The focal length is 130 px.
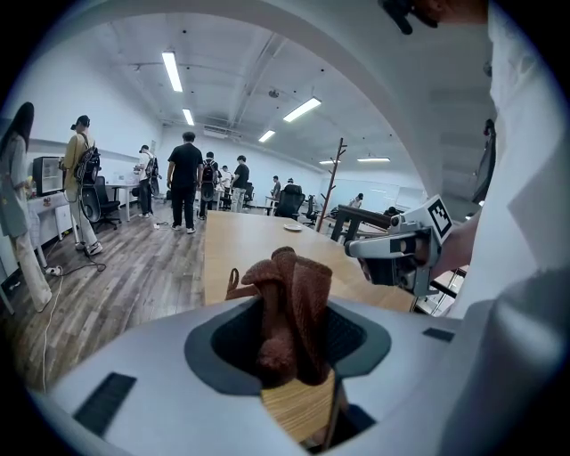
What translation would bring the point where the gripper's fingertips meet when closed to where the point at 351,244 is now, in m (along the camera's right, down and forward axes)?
(0.092, -0.028, 0.080)

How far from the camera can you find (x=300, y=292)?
91mm

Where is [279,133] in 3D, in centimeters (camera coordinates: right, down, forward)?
(-24.0, -383.8, 477.0)

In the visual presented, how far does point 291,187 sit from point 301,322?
254.5 centimetres

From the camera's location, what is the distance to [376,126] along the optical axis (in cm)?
293.3

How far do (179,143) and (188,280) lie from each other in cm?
519.3

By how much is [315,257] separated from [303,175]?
652.4 cm

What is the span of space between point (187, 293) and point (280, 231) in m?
1.079

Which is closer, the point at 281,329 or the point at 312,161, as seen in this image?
the point at 281,329

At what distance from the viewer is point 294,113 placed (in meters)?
2.557

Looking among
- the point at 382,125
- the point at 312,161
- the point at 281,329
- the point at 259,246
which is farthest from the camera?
the point at 312,161

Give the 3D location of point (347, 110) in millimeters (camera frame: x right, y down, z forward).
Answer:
(1655, -3101, 2689)

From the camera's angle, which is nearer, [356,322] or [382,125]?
[356,322]

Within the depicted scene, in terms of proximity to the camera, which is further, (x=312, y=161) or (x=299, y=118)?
(x=312, y=161)

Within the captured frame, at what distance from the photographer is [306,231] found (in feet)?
3.420

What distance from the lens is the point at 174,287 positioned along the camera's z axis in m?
1.028

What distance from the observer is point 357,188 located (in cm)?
527.7

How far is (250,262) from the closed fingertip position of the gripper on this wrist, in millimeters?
363

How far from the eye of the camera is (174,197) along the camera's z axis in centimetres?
205.2

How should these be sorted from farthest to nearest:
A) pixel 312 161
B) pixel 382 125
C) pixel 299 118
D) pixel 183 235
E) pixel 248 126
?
pixel 312 161, pixel 248 126, pixel 299 118, pixel 382 125, pixel 183 235

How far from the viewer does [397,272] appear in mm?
189

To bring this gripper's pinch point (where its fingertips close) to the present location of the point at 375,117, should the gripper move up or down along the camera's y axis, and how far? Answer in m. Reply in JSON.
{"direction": "up", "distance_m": 3.010}

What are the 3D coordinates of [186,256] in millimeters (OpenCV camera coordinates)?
(-1344, 386, 1575)

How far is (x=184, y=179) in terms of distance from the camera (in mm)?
2012

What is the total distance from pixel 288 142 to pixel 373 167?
3.895 m

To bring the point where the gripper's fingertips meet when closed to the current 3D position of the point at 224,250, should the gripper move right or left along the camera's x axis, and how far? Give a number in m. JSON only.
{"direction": "left", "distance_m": 0.233}

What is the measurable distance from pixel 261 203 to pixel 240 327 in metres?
6.132
